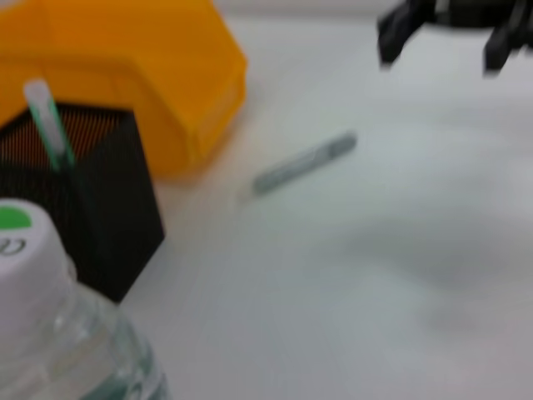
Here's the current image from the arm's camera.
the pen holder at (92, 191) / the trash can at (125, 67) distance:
122mm
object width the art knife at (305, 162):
17mm
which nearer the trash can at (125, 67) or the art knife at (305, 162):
the trash can
